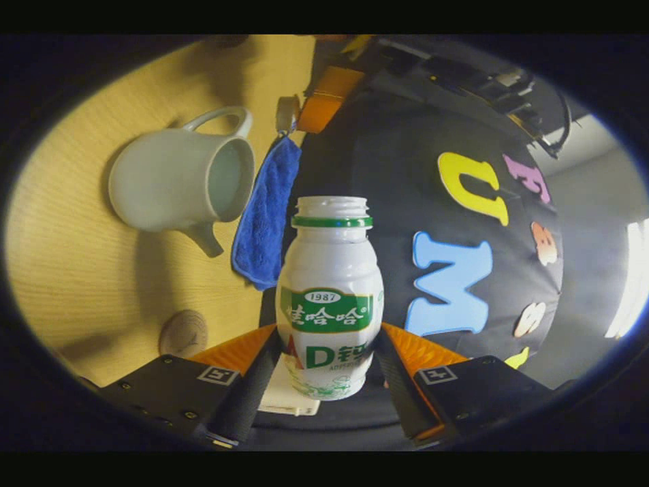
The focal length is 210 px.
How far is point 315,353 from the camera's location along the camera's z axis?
0.101m

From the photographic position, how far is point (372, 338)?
0.112 meters

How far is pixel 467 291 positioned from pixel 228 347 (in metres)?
0.684

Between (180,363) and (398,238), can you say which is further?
(398,238)

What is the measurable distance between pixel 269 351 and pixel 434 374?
0.096 metres

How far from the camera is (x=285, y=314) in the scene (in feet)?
0.342

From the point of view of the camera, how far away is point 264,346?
10.4cm

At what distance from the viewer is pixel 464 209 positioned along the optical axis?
21.71 inches

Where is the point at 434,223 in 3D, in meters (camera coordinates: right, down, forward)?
(0.335, -0.074, 0.556)

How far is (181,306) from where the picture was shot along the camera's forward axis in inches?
6.48

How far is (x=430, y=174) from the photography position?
0.565 m

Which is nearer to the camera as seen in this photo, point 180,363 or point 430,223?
point 180,363

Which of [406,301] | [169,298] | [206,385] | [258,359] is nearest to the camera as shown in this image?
[206,385]

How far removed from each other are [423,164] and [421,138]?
13.4 cm

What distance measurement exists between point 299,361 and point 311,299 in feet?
0.175

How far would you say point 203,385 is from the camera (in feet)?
0.160

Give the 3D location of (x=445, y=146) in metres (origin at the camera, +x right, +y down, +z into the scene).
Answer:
(0.448, -0.417, 0.562)
